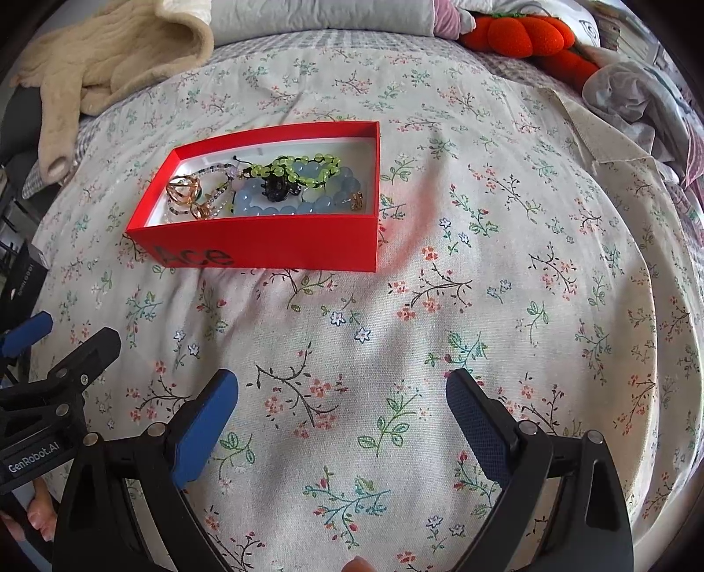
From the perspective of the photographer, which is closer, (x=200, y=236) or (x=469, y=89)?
(x=200, y=236)

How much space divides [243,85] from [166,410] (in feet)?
1.500

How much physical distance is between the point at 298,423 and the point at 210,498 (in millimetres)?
78

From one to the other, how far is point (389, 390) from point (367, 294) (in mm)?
62

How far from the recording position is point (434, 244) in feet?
0.596

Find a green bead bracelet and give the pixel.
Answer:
(299, 169)

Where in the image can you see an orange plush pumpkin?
[519, 34]

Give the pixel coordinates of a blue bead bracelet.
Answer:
(290, 203)

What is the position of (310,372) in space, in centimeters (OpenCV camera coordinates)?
(-2.0, 4.4, 15.5)

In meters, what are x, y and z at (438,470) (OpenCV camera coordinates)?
(0.054, 0.099, 0.125)

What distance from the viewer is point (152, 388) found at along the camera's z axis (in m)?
0.154

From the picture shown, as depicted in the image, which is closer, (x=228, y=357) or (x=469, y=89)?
(x=228, y=357)

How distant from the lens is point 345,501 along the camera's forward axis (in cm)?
11.8

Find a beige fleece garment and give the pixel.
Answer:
(101, 61)

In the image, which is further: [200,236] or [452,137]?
[452,137]

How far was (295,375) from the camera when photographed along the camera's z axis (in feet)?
0.508

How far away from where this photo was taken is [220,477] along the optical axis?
0.395 ft

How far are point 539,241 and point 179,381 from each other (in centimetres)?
30.4

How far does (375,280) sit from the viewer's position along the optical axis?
176 millimetres

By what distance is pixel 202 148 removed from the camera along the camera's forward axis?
182 millimetres

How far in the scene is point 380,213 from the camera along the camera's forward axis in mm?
203
